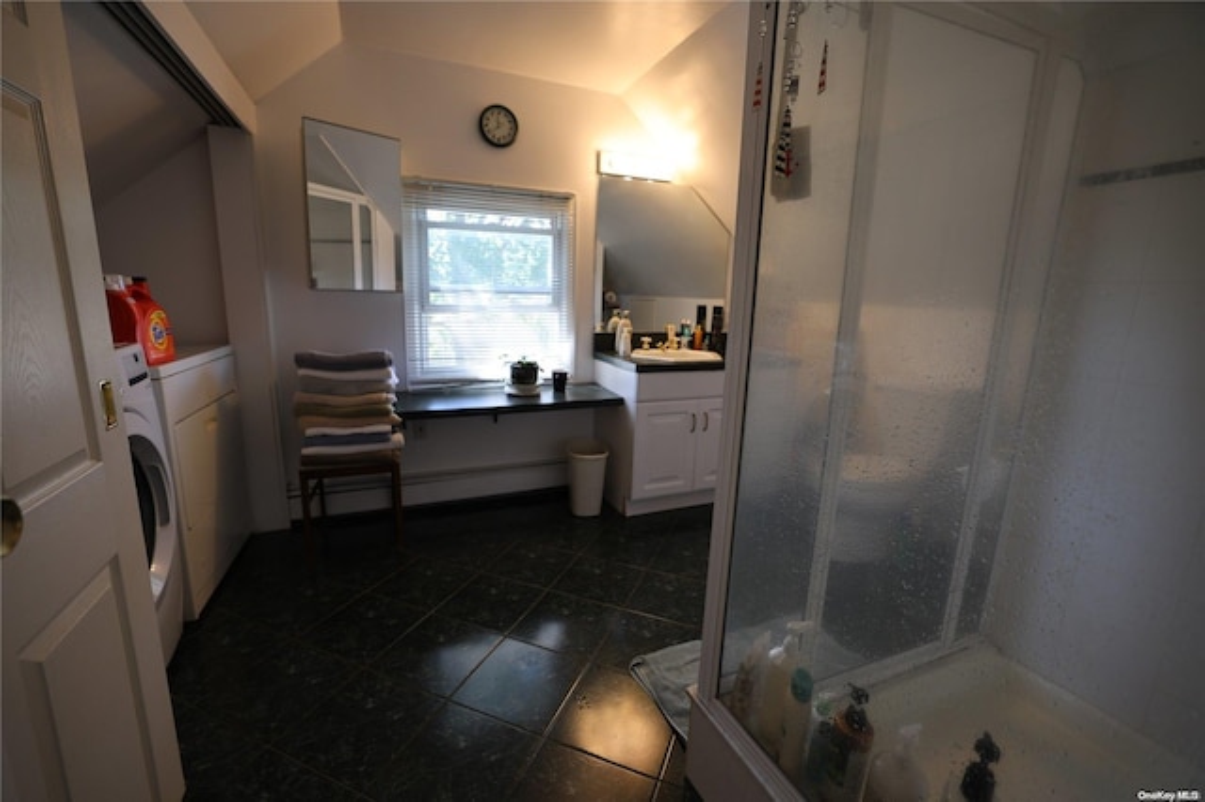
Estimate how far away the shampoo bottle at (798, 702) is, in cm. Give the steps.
Edges: (800, 621), (793, 783)
Actual size ≈ 33.8 cm
Size in pixels = √((800 − 793)² + (783 − 621)²) = 162 px
Focal length ≈ 490 px
Depth = focal length × actual size / size in pixels = 490 × 33.8 / 162 = 102.2 cm
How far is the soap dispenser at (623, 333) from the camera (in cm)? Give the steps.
Edges: (625, 309), (623, 357)
Actual size ≈ 28.4 cm
Size in pixels = √((625 − 623)² + (357 − 309)²) = 48 px
Depth = focal length × actual size / size in pixels = 490 × 28.4 / 48 = 289.9 cm
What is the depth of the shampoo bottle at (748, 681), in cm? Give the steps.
Edges: (763, 632), (746, 727)
Actual size ≈ 22.1 cm
Size in pixels = √((763 − 746)² + (727 − 632)²) = 97 px
Depth = focal length × actual size / size in pixels = 490 × 22.1 / 97 = 111.6 cm
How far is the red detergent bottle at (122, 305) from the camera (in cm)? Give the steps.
Edges: (116, 274), (127, 344)
Actual size ≈ 22.9 cm
Size in pixels = √((127 − 116)² + (344 − 274)²) = 71 px
Depth = focal length × actual size / size in pixels = 490 × 22.9 / 71 = 158.0 cm
